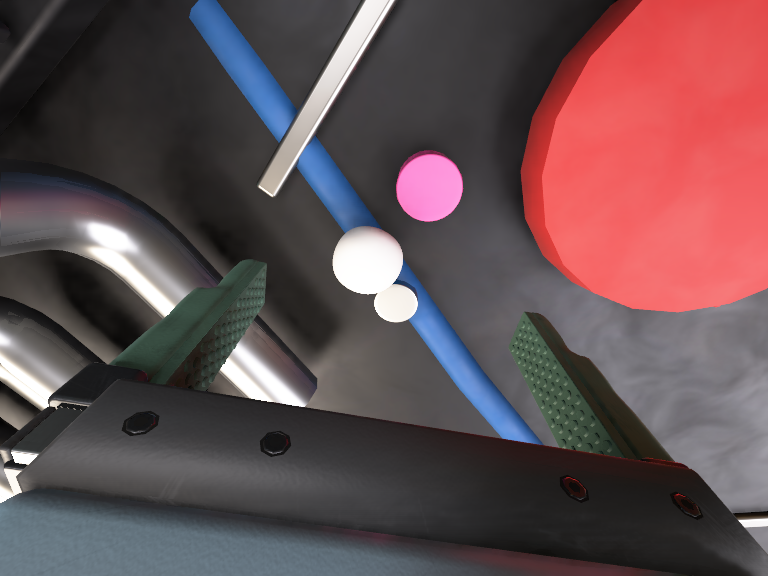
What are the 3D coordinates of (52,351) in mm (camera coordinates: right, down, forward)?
(-278, 53, 293)

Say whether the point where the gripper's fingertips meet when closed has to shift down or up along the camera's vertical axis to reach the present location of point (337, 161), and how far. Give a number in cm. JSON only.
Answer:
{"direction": "up", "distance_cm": 10.1}

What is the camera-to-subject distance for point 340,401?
360 millimetres

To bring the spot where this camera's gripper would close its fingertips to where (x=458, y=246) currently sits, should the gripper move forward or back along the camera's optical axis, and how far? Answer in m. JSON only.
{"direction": "forward", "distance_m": 0.127}

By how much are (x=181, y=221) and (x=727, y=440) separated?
550 millimetres

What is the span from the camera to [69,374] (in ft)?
0.973

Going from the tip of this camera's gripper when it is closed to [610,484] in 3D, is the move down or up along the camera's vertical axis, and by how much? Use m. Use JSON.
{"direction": "down", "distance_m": 0.026}

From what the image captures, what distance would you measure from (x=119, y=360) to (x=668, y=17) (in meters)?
0.264

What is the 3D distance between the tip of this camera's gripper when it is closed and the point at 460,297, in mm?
159

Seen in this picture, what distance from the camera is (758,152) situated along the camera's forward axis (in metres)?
0.189

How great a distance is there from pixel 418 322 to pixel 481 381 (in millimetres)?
87

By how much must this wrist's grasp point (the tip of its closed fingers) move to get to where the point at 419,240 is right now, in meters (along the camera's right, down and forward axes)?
(0.024, -0.046, 0.127)

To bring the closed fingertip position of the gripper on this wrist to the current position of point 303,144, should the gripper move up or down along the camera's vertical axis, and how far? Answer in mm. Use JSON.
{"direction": "up", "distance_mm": 109}

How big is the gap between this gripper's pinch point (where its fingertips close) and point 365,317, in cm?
16.4

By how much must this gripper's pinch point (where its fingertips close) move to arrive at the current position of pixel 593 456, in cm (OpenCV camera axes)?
(3.6, 2.4, -8.6)

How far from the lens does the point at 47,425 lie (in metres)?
0.061

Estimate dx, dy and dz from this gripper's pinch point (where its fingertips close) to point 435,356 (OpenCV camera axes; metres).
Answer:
(0.043, 0.054, 0.168)

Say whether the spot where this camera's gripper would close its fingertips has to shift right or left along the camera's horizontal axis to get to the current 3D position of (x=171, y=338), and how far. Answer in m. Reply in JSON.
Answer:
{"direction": "left", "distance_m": 0.059}

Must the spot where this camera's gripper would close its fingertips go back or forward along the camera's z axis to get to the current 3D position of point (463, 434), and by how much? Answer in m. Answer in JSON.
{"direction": "back", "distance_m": 0.087}

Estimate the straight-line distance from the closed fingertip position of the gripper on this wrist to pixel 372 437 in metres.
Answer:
0.094
